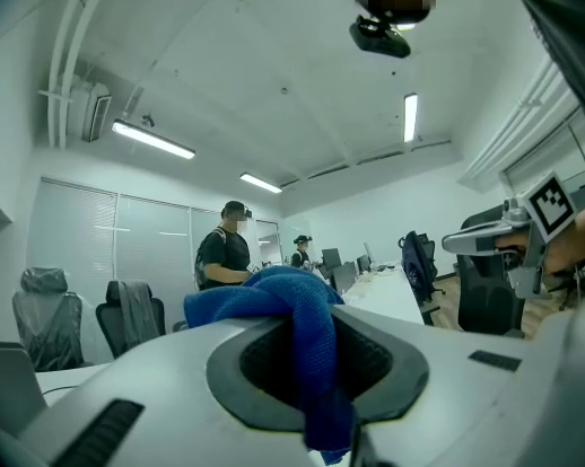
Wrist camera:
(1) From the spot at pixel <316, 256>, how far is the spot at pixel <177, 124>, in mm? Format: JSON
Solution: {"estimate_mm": 4160}
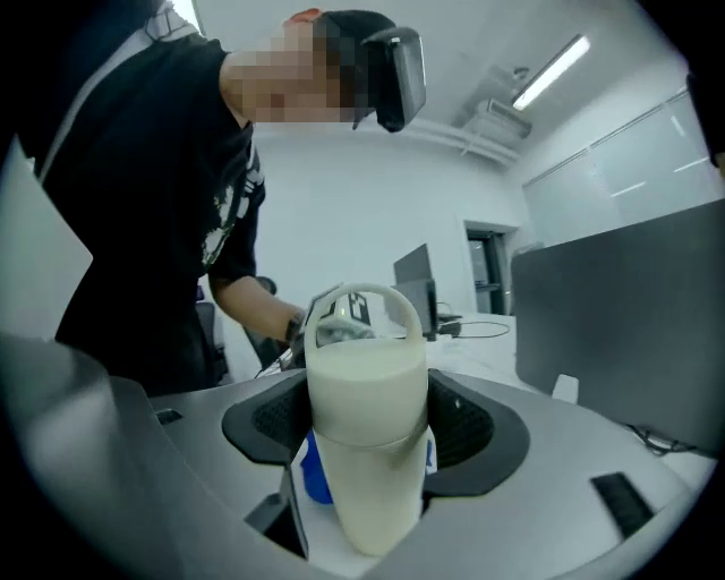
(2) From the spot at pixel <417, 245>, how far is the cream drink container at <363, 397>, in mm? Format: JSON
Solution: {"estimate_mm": 1835}
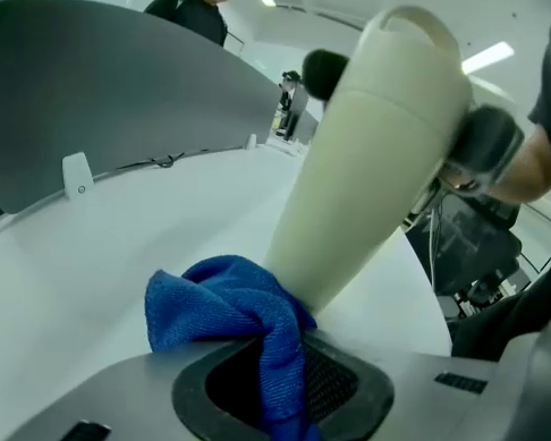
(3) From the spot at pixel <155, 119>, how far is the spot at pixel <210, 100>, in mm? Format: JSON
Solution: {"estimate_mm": 146}
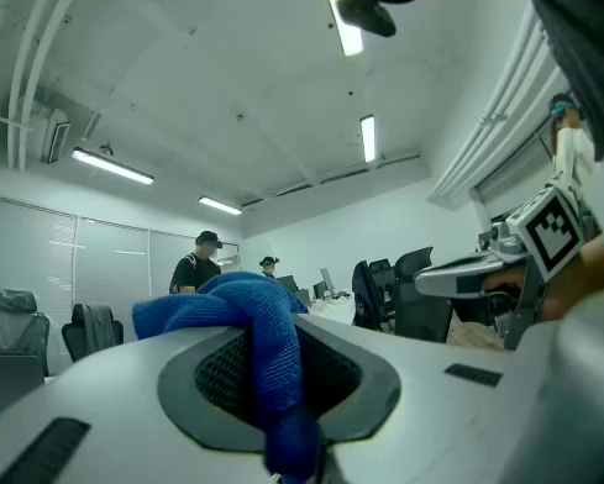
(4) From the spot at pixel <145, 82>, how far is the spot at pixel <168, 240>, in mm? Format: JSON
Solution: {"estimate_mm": 2607}
